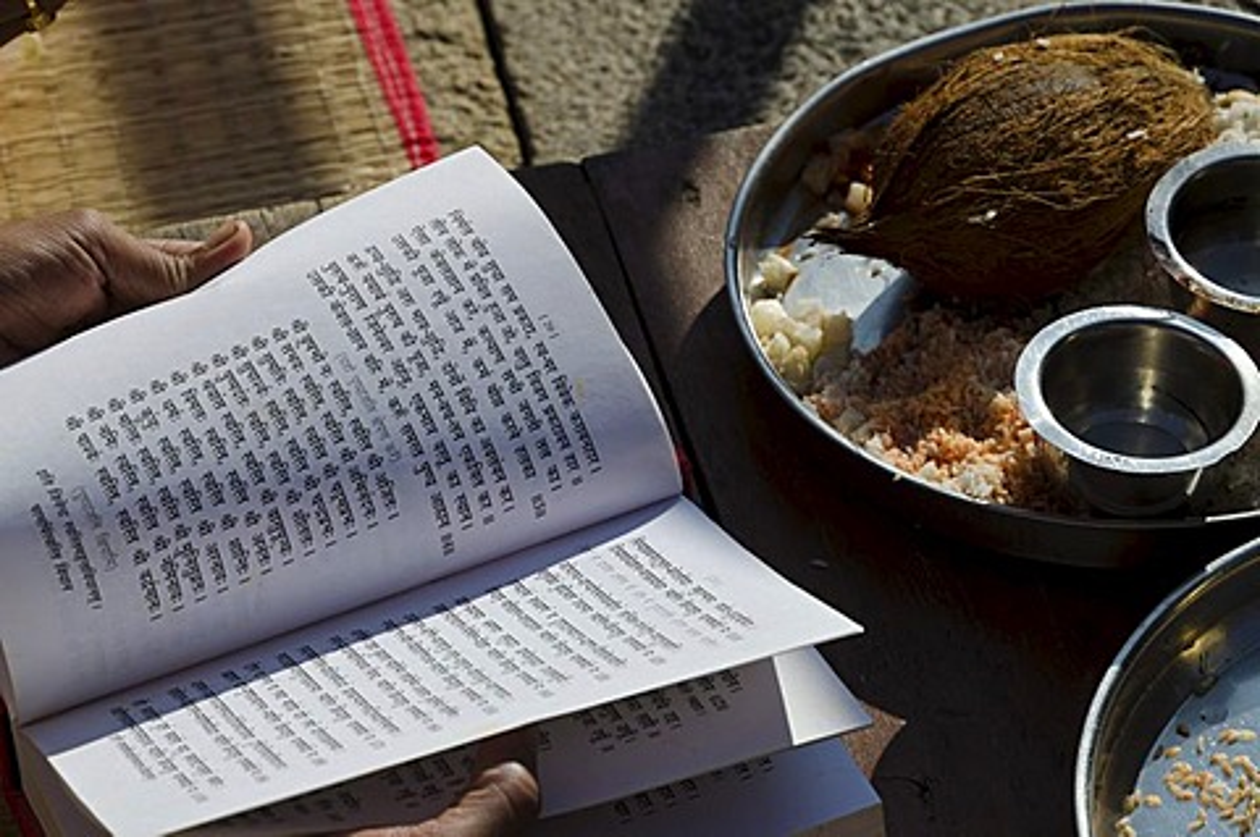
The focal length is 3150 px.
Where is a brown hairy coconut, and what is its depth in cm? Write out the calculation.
Pixel: (1027, 161)
Edges: (854, 250), (1195, 77)
Size in pixels = √((1195 − 854)² + (250 − 77)²) = 382 px
Physical size ≈ 15.0 cm
Distance from the camera = focal length × physical size / size in pixels = 3150 × 15.0 / 382 = 123.7 cm
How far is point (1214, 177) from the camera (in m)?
1.242
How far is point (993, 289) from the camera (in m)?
1.253
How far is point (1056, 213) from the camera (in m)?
1.219
